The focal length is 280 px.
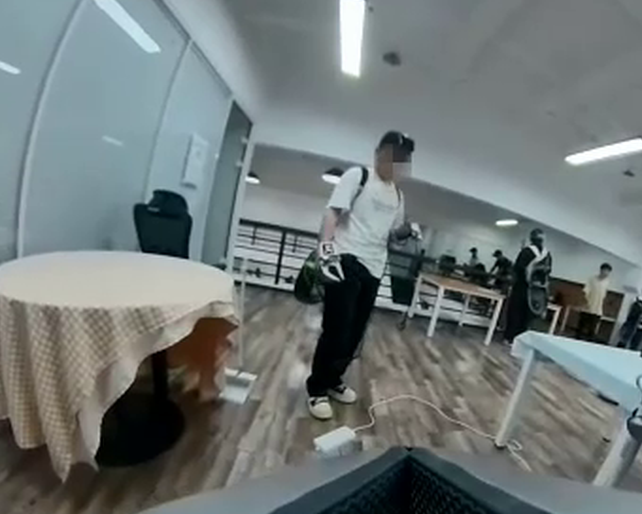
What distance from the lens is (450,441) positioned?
4.288ft

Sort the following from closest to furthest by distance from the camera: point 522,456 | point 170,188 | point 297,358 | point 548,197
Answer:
point 522,456
point 297,358
point 170,188
point 548,197

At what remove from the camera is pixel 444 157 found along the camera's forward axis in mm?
4392

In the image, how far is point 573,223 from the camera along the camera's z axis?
4278 mm

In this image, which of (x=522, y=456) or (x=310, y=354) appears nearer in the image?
(x=522, y=456)

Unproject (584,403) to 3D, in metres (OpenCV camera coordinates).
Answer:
(2.492, 1.382, 1.743)

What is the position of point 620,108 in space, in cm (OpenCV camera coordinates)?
(366.8, -223.9, 230.8)

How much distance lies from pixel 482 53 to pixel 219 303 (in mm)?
4080

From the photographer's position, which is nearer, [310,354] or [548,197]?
[310,354]

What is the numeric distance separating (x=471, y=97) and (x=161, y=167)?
166.64 inches

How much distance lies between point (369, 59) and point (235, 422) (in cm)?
468.4

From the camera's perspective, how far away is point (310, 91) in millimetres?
4293

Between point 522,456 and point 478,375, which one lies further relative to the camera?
point 478,375

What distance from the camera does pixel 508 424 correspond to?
1.21 meters

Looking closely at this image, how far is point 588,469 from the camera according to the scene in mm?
910

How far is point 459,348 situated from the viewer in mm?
3003

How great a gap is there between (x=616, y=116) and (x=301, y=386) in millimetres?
5041

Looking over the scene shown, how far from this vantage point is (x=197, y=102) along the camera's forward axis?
8.696ft

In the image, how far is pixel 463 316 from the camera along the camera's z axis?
4253 mm

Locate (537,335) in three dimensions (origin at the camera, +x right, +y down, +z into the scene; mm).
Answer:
(1116, 389, 1166)

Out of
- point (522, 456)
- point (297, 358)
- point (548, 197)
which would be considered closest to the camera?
point (522, 456)

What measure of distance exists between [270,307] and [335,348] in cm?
217.2

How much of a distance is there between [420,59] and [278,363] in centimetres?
421.0
